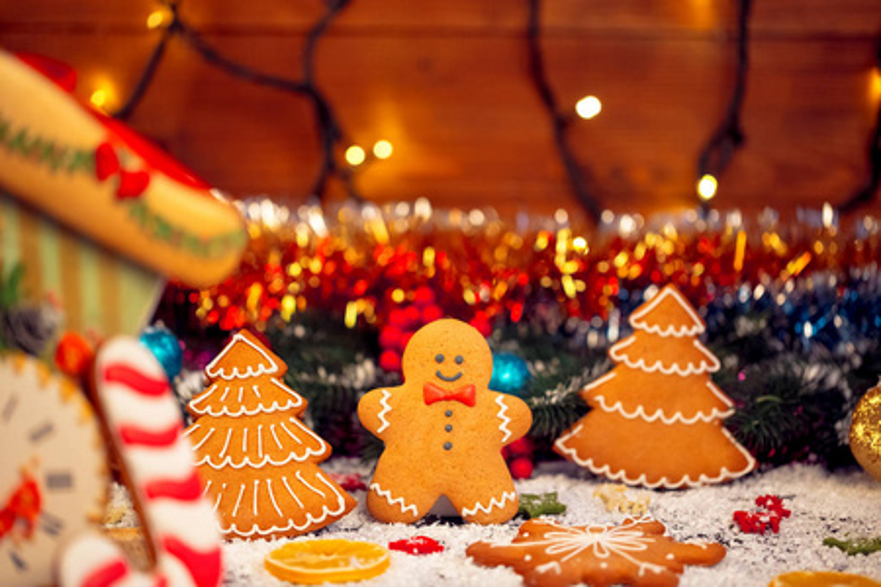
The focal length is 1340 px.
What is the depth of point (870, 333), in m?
0.813
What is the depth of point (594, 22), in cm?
98.8
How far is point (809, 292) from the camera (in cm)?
82.9
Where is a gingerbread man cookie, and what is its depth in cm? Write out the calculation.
Location: (443, 431)
Edges: (421, 517), (449, 319)
Size in pixels = √((449 − 421)² + (517 − 319)²) = 200 px
Physical size ≈ 10.2 cm
Distance from the camera = focal length × physical size / size in pixels = 1340 × 10.2 / 200 = 68.3 cm
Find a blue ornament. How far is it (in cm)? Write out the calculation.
Location: (165, 349)
Edges: (149, 327), (179, 372)
Size in pixels = √((179 − 149)² + (372 − 327)²) = 54 px
Physical size ≈ 3.1 cm
Distance from the camera = focal length × physical size / size in pixels = 1340 × 3.1 / 54 = 76.9 cm
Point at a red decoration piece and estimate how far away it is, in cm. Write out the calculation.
Location: (762, 515)
Edges: (739, 525), (784, 507)
Size in pixels = √((784 − 739)² + (525 − 507)²) = 48 px
Physical size ≈ 2.4 cm
Distance from the camera = focal length × physical size / size in pixels = 1340 × 2.4 / 48 = 67.0 cm
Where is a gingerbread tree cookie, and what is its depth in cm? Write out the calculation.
Location: (261, 449)
Edges: (224, 349), (292, 535)
Size in pixels = √((292 − 224)² + (535 − 349)²) = 198 px
Physical size ≈ 9.9 cm
Distance from the camera = focal length × physical size / size in pixels = 1340 × 9.9 / 198 = 67.0 cm
